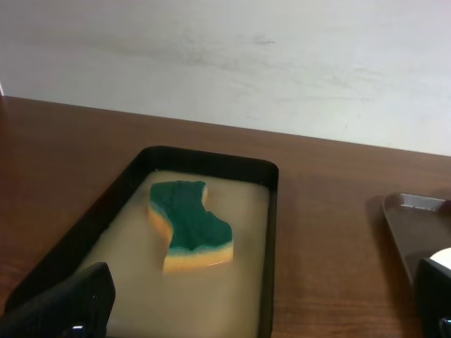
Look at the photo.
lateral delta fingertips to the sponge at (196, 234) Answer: Should be 6.6cm left.
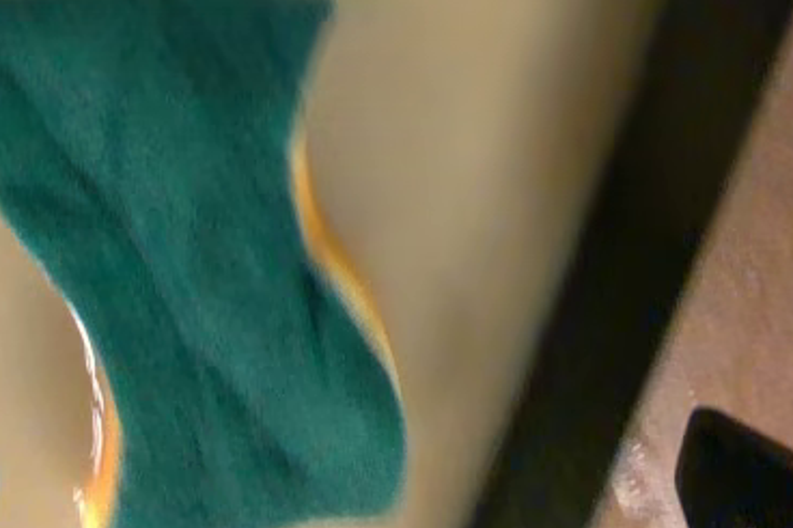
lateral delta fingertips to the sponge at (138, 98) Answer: Should be 4.0cm left.
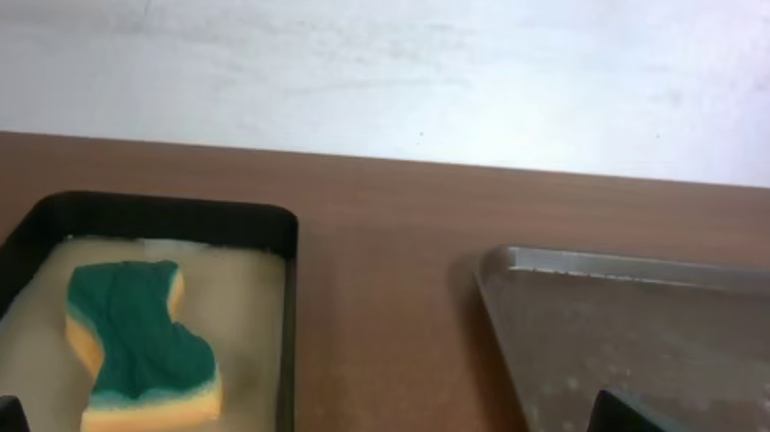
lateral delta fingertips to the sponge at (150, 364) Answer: Should be 8.1cm left.
